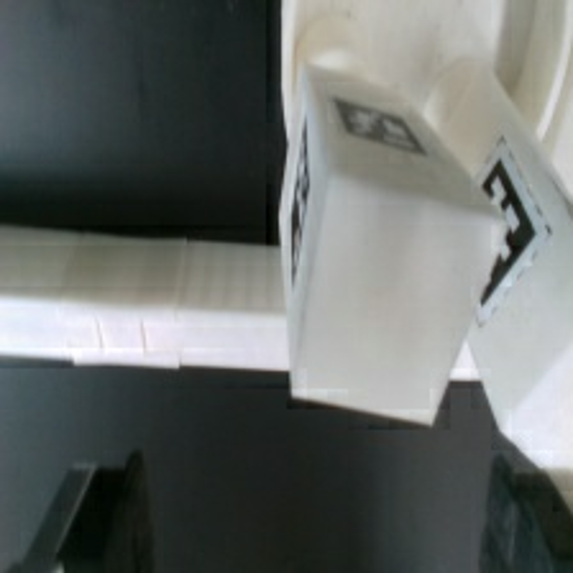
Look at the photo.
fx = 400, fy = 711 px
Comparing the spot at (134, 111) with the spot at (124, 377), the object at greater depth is the spot at (124, 377).
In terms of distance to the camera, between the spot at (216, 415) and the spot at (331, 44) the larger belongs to the spot at (216, 415).
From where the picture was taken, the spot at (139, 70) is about 18 centimeters away.
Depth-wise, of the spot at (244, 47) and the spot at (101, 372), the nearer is the spot at (244, 47).
